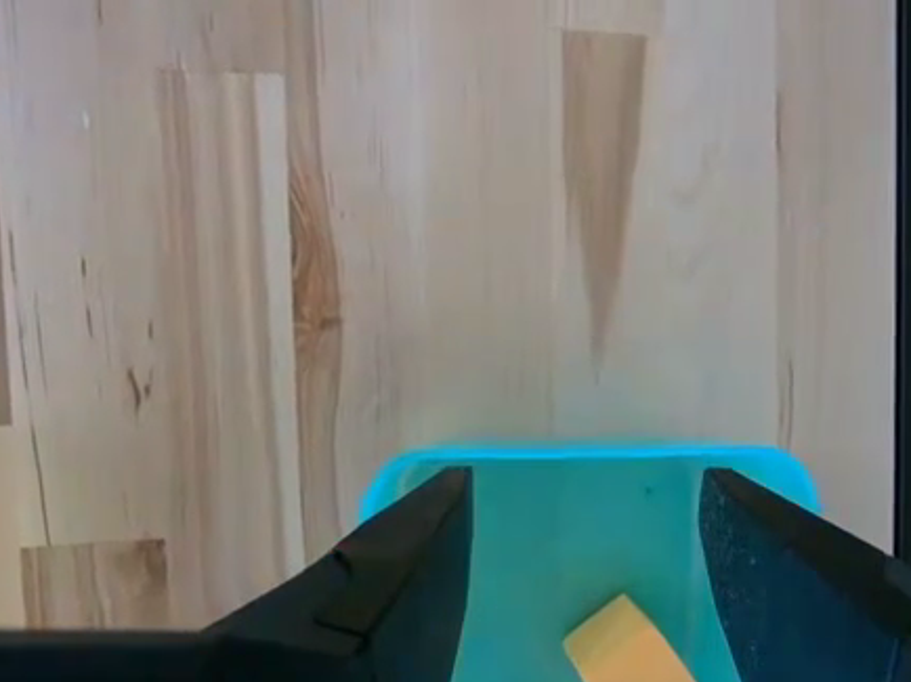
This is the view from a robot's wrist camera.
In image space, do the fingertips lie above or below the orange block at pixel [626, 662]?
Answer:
Above
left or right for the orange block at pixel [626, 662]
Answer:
Right
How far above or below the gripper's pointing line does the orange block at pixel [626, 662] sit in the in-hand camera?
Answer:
Down by 11.0 cm
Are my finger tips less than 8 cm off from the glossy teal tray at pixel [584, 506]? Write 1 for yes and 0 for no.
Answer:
0
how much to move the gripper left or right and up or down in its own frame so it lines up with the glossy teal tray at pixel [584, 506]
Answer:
Right by 0.7 cm, then down by 7.3 cm
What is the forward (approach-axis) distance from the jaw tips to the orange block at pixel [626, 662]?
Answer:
8.5 cm
